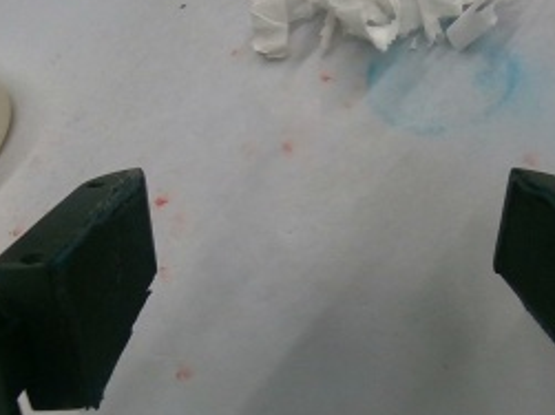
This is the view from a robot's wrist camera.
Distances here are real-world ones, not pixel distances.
Q: Calculate the distance from pixel [56, 113] to pixel [323, 47].
A: 11.4 cm
Q: Next, the distance between pixel [379, 182] and pixel [334, 111].
A: 3.1 cm
Q: Pixel [323, 47] closer than 9 cm to the lens?
A: no
Q: Tell me how far into the scene pixel [334, 111] sits, measured from the camera.
A: 15.6 cm
